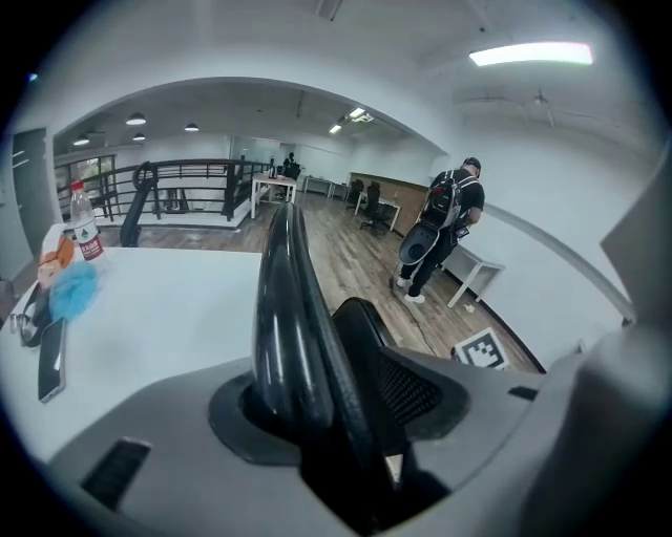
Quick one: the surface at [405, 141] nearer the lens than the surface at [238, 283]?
no
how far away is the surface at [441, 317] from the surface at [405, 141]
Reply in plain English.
The direct distance between the surface at [405, 141] and the surface at [441, 317] works out to 15.8 feet.
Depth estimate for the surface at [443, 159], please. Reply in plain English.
The surface at [443, 159] lies at roughly 8.5 feet from the camera.
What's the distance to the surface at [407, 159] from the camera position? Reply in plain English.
Looking through the camera, the surface at [407, 159] is about 12.2 feet away.
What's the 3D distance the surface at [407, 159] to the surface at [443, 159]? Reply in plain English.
Measured point to point, the surface at [407, 159] and the surface at [443, 159] are 4.6 feet apart.
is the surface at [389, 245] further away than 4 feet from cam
yes
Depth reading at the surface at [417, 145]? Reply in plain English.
Measured from the camera, the surface at [417, 145] is 10.8 feet away.
